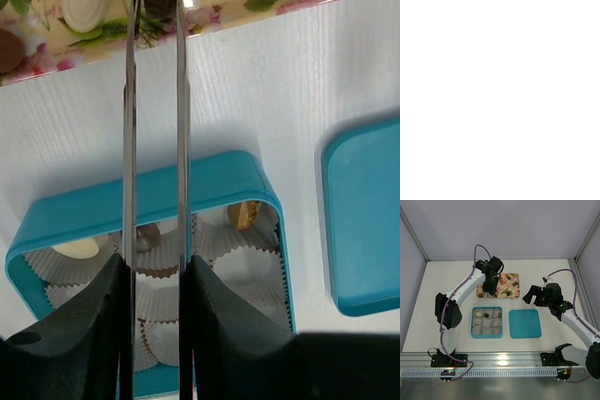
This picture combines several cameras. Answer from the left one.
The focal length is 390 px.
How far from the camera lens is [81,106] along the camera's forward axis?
0.25 m

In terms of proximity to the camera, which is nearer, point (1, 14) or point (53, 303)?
point (1, 14)

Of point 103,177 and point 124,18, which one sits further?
point 103,177

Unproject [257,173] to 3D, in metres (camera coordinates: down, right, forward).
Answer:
(-0.017, 0.036, 0.252)

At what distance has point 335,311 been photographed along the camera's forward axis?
37.7 centimetres

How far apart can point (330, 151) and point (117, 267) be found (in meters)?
0.20

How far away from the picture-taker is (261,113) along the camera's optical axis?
264 millimetres

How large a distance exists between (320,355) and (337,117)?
0.26 metres

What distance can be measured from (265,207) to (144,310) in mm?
134

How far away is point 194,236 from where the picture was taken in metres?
0.28

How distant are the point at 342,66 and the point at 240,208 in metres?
0.11

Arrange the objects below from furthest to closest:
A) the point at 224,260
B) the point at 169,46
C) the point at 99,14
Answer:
the point at 224,260 → the point at 169,46 → the point at 99,14

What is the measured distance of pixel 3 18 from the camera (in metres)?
0.21

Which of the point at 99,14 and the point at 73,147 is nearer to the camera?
the point at 99,14

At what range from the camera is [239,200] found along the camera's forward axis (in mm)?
228

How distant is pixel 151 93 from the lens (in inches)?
9.80

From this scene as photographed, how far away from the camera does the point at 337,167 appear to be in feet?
0.95

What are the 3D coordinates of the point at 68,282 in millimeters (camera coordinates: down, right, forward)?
(64, -102, 291)

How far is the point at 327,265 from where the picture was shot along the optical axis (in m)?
0.34

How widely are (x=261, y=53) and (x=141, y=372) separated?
0.28m

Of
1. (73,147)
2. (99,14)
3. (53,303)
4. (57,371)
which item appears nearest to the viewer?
(57,371)

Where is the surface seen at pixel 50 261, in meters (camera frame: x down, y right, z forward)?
(0.048, -0.115, 0.288)

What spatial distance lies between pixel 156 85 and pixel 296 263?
0.628 feet
